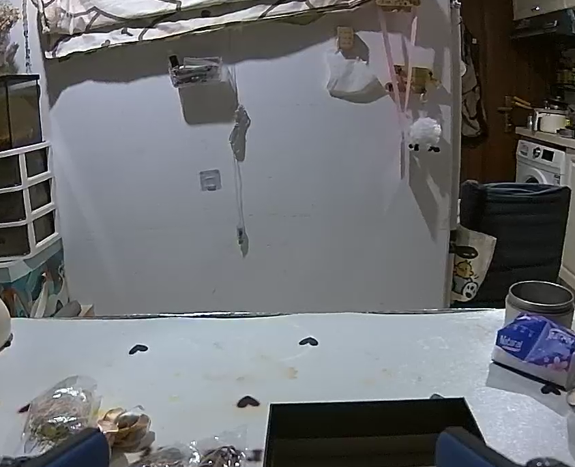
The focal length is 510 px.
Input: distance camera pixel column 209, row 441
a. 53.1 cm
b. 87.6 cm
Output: a. 53.1 cm
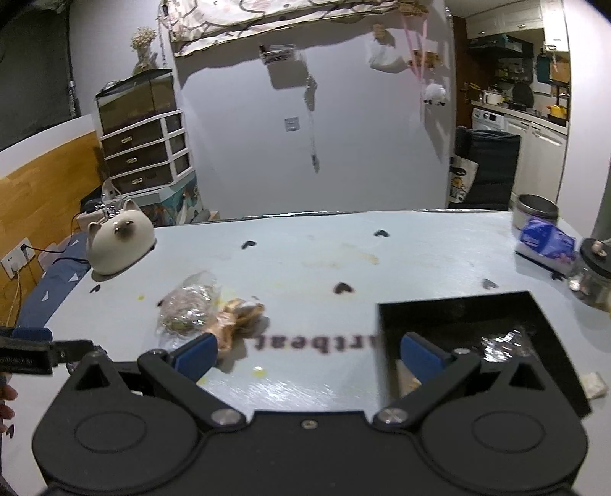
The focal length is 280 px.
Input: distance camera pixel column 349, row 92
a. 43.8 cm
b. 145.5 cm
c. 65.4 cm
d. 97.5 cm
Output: d. 97.5 cm
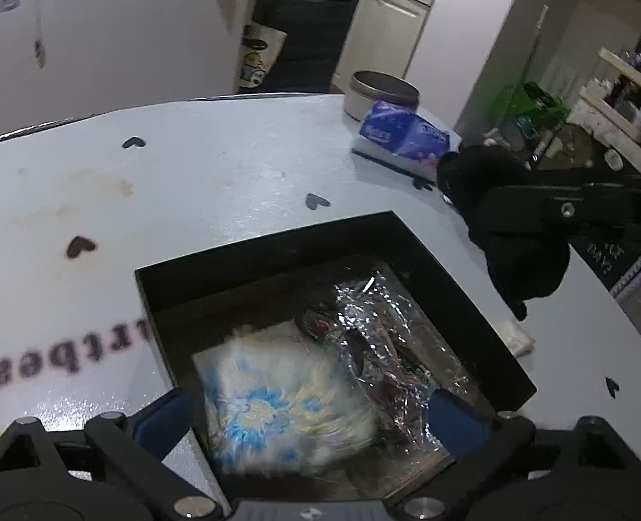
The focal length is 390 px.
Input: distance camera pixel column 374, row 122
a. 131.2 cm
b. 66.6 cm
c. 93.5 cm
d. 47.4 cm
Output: d. 47.4 cm
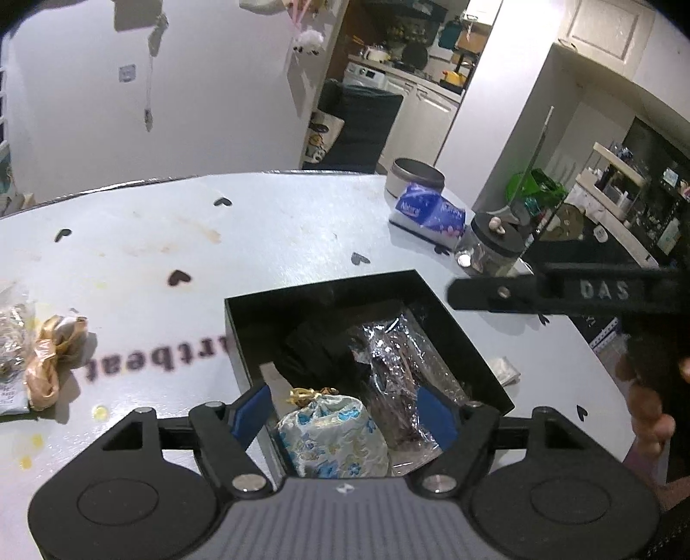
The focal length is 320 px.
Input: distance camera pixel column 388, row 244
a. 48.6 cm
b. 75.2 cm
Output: a. 48.6 cm
